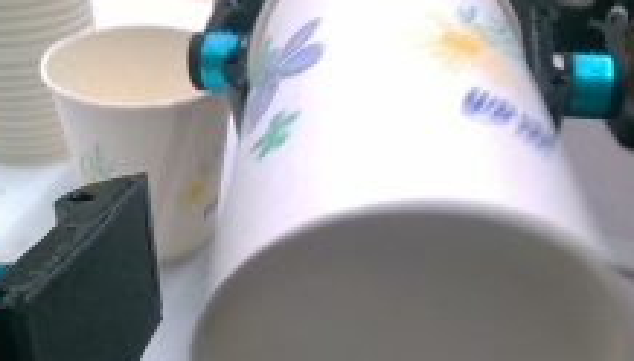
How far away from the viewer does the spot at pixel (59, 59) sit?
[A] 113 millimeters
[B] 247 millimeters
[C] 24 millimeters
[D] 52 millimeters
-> B
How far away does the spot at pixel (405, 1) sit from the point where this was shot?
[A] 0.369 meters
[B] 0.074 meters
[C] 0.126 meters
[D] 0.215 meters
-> C
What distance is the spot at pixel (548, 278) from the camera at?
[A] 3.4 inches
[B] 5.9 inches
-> A
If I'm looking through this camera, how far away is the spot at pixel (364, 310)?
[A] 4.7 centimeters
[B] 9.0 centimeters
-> B
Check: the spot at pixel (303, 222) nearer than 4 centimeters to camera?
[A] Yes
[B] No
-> B
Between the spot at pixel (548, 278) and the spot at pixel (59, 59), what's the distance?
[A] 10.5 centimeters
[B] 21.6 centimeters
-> B
